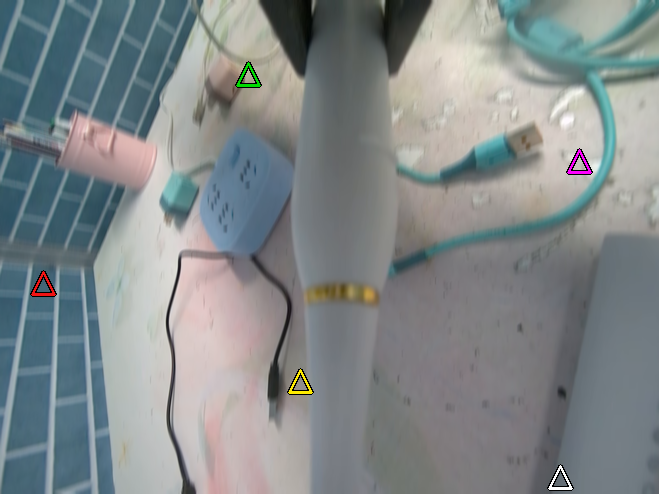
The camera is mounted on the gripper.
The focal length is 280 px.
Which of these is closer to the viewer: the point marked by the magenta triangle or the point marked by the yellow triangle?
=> The point marked by the magenta triangle
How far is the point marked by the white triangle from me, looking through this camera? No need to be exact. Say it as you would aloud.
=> Four inches
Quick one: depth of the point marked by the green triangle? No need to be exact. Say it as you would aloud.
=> Fourteen inches
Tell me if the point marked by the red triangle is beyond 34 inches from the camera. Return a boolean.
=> False
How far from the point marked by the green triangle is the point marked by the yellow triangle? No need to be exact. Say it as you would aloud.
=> Thirteen inches
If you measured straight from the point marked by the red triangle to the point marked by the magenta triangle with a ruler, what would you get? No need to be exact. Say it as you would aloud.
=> Thirty-two inches
